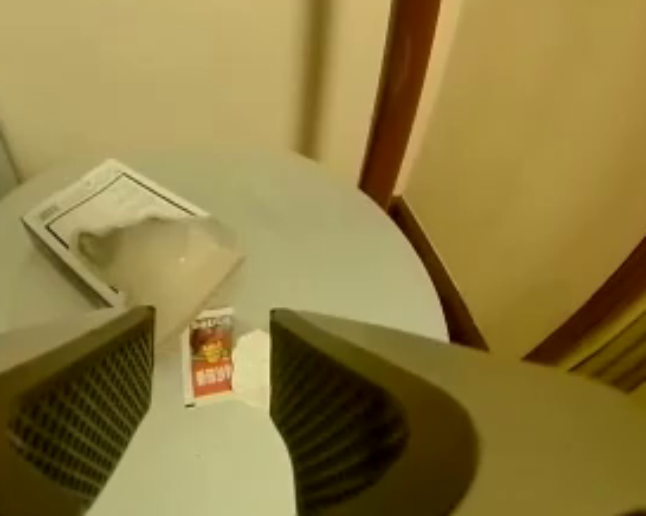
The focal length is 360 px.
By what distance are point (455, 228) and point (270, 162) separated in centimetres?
62.9

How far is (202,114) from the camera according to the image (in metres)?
0.713

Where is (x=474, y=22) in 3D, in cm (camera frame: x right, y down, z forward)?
(36.0, -46.9, 66.7)

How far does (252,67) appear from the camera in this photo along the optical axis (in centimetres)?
65.3

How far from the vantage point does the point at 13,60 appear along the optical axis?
17.96 inches

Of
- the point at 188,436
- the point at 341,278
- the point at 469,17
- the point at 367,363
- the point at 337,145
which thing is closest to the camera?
the point at 367,363

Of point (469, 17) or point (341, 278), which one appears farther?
point (469, 17)

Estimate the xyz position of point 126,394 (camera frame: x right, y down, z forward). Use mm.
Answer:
(-48, 39, 88)

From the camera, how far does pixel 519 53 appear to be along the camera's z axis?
597mm

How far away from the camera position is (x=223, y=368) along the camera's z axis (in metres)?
0.281

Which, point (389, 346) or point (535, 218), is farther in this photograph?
point (535, 218)

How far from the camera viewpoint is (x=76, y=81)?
0.548m

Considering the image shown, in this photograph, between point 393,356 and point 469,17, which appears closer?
point 393,356

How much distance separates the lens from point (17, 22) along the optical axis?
0.402 m

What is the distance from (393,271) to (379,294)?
33 millimetres

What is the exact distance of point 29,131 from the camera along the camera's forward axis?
23.62 inches

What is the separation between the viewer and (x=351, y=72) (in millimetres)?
733

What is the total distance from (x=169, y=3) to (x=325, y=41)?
0.333 meters

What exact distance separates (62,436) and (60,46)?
0.741 m

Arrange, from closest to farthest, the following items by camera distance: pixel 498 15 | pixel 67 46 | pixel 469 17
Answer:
1. pixel 67 46
2. pixel 498 15
3. pixel 469 17

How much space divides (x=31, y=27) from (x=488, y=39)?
93.9cm

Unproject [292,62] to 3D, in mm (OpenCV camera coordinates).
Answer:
(-49, -401, 673)

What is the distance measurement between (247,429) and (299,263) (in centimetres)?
15.9
